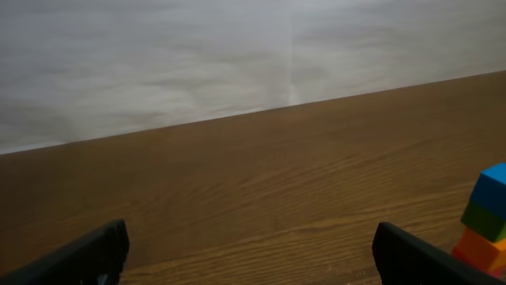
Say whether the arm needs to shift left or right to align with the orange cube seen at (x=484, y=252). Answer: That's right.
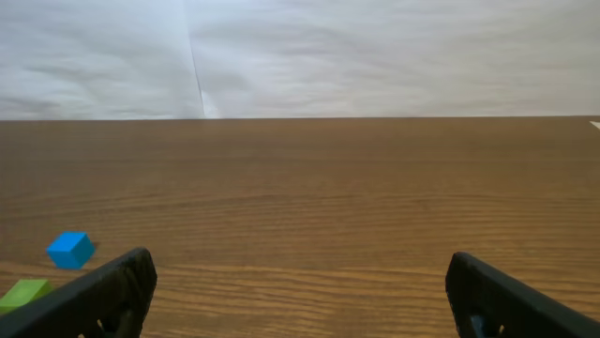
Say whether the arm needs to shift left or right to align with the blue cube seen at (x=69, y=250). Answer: That's left.
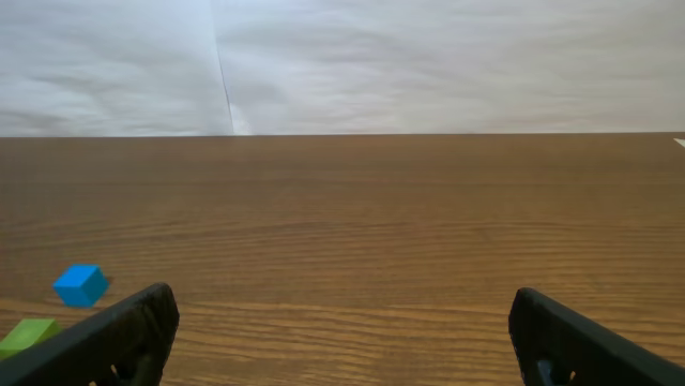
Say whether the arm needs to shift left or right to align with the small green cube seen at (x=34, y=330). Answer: That's left.
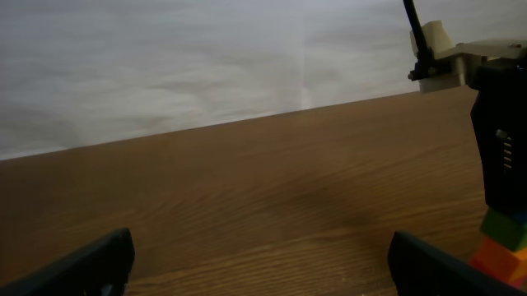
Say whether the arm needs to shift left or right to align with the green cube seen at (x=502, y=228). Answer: That's right.
